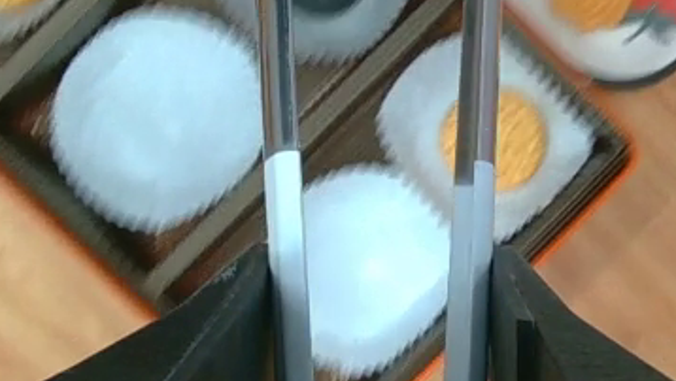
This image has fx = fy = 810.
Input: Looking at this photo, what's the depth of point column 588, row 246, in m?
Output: About 0.389m.
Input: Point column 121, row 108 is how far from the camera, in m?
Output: Its depth is about 0.382m.
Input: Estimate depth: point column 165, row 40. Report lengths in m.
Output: Somewhere near 0.372m.
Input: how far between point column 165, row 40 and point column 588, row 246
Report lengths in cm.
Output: It's about 22.2cm.
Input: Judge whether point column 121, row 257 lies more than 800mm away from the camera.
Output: No
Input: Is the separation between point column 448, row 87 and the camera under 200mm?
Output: No
